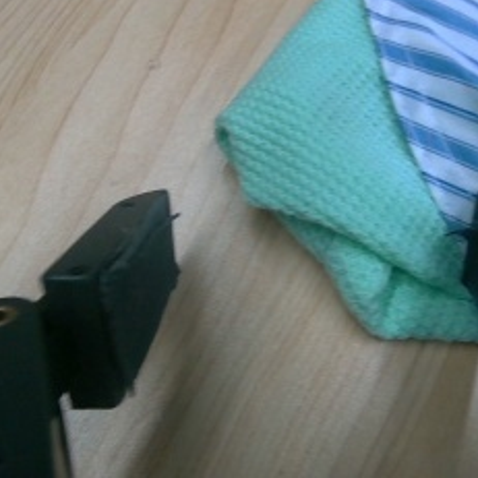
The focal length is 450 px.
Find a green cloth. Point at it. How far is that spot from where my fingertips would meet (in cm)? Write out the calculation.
Where the fingertips would meet: pixel (329, 237), depth: about 11.2 cm
Green cloth: pixel (309, 135), depth: about 9.4 cm
Forward = object depth - fingertip depth = 9.4 - 11.2 = -1.8 cm
Right of the fingertips: about -0.6 cm
Down from the fingertips: about -2.2 cm
Total distance = sqrt(forward^2 + right^2 + down^2) = sqrt((-1.8)^2 + (-0.6)^2 + (-2.2)^2) = 2.9 cm
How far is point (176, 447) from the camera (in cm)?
9.0
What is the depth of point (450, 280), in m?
0.090
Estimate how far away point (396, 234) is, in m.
0.089
